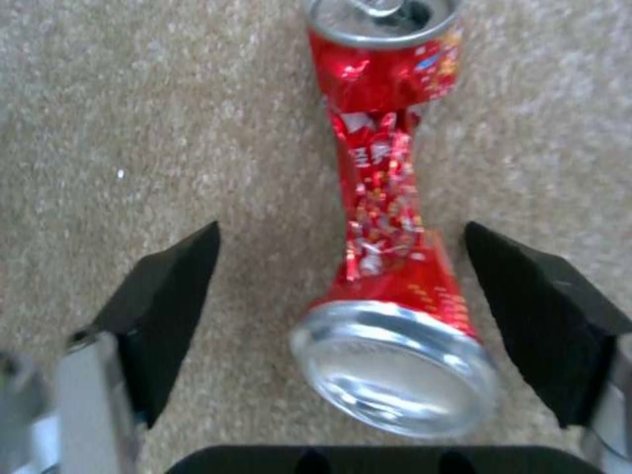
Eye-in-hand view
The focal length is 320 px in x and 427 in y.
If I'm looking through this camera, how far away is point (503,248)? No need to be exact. 11 cm
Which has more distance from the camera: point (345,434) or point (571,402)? Point (345,434)
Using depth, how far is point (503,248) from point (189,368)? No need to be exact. 13 cm
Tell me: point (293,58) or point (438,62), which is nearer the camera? Point (438,62)
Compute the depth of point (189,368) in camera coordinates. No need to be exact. 14 cm
